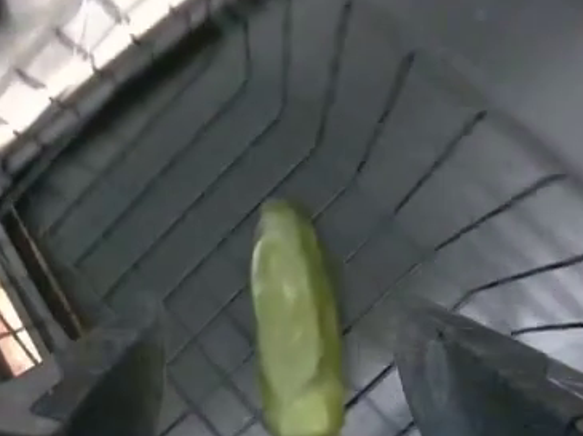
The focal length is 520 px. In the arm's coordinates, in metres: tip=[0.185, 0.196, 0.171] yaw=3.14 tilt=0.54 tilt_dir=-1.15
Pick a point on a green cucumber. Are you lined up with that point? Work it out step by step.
Green cucumber: pixel (296, 323)
Where the gripper would land: (331, 302)
Offset right in the image: about -0.016 m
Offset up in the image: about -0.010 m
Image right, in the arm's axes = (cos(yaw), sin(yaw)) = (cos(3.14), sin(3.14)) = (-1.000, 0.002)
Image up, in the arm's axes = (-sin(yaw), cos(yaw)) = (-0.002, -1.000)
Move = offset right * image right + offset up * image up = -0.016 * (-1.000, 0.002) + (-0.010) * (-0.002, -1.000) = (0.016, 0.010) m
Target = tip + move = (0.185, 0.196) + (0.016, 0.010) = (0.201, 0.206) m
Length of the move = sqrt(0.016^2 + 0.010^2) = 0.019 m
Lined up (within 0.02 m)? 0.019 < 0.02, so yes
